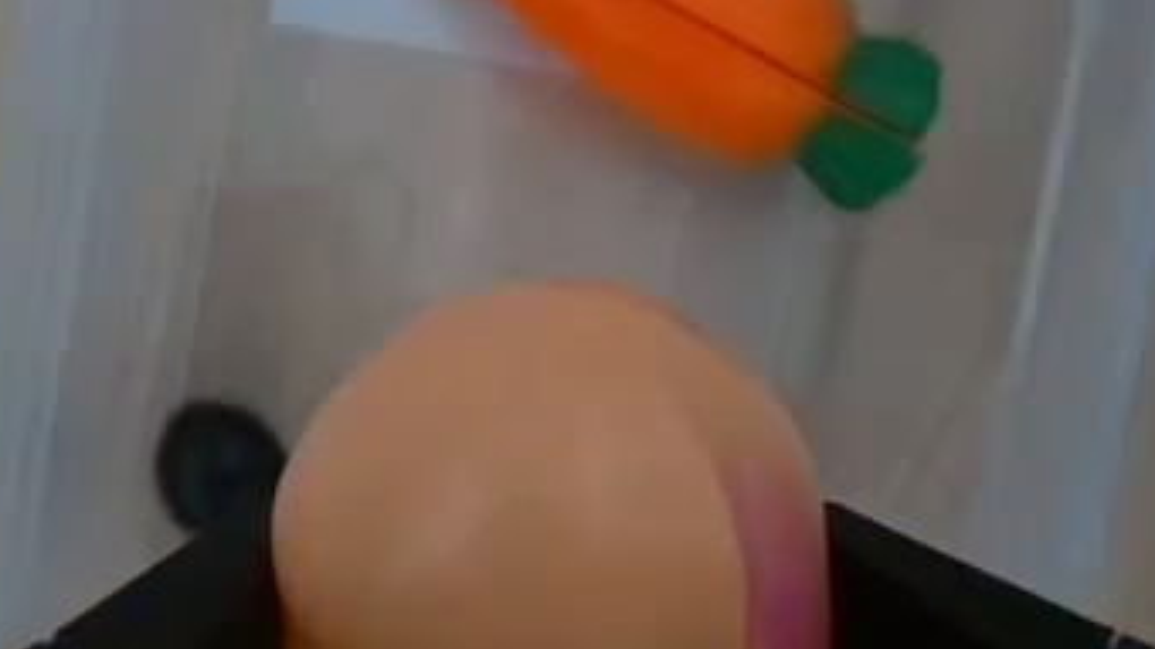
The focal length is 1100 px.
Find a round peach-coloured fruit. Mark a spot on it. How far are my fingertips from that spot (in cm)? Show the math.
Where the fingertips would meet: at (547, 567), depth ~ 11.0 cm
Round peach-coloured fruit: at (548, 511), depth ~ 7.9 cm
Ahead = object depth - fingertip depth = 7.9 - 11.0 = -3.1 cm
Right of the fingertips ~ -0.3 cm
Down from the fingertips ~ -0.9 cm
Distance = sqrt(ahead**2 + right**2 + down**2) = sqrt((-3.1)**2 + (-0.3)**2 + (-0.9)**2) = 3.2 cm
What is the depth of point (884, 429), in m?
0.239
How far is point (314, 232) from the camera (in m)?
0.211
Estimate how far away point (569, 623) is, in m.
0.079
